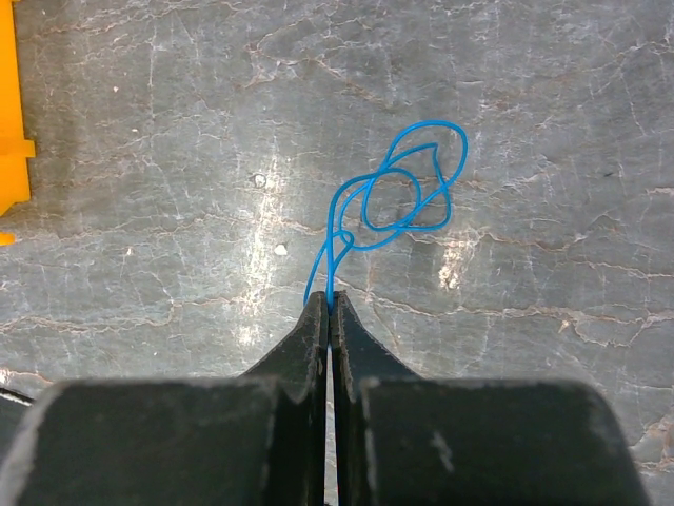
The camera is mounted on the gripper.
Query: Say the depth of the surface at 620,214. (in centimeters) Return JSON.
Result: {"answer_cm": 20.0}
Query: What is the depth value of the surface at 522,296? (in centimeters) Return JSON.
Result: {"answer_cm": 21.5}
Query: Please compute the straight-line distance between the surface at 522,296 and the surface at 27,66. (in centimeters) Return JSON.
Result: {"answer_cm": 31.8}
